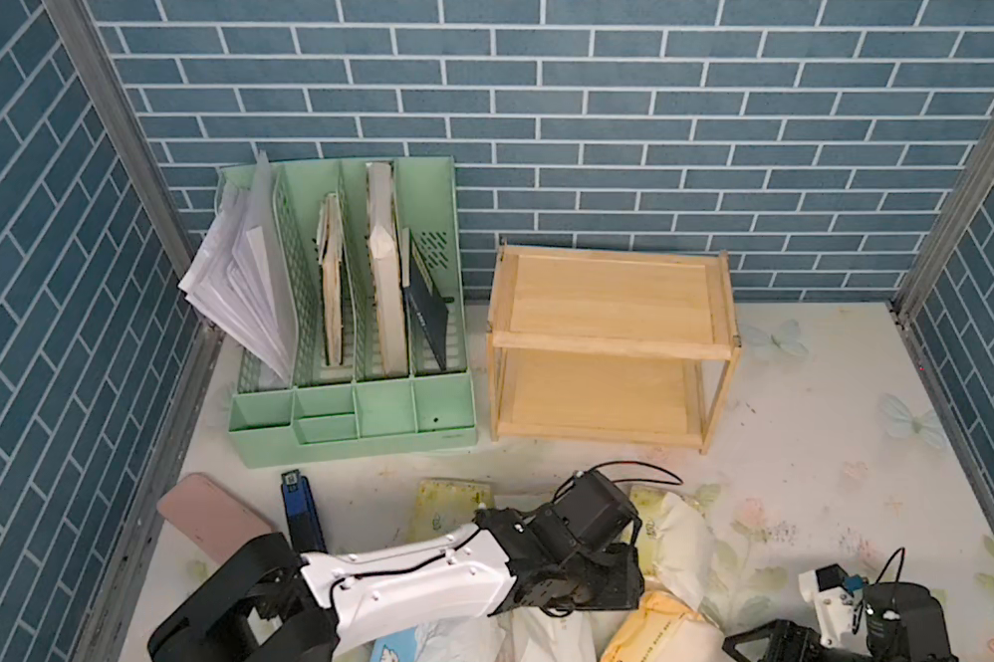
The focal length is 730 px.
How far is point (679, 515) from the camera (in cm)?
95.0
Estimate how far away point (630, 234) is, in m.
1.171
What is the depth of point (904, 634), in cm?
63.8
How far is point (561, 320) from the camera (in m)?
0.929
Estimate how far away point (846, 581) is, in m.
0.777
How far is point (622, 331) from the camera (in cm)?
91.8
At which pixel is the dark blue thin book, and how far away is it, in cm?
(429, 312), 104.4 cm
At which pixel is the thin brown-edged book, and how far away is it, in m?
(332, 225), 1.031 m
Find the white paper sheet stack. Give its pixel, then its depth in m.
(244, 274), 0.903 m
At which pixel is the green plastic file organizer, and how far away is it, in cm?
(382, 343), 106.0 cm
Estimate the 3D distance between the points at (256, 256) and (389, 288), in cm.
17.2
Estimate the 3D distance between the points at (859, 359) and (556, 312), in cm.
56.6
